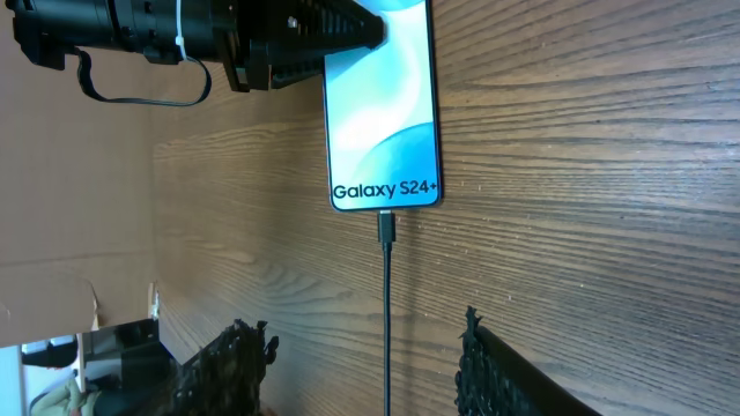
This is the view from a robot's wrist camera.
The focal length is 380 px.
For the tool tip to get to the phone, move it 0.7 cm right, 4.1 cm up and 21.2 cm forward.
